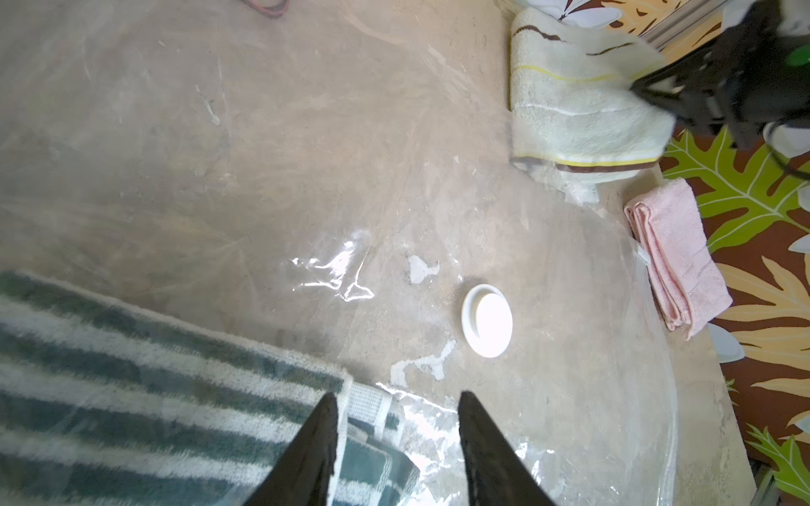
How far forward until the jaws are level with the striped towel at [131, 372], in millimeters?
17mm
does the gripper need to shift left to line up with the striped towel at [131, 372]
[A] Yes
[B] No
[A] Yes
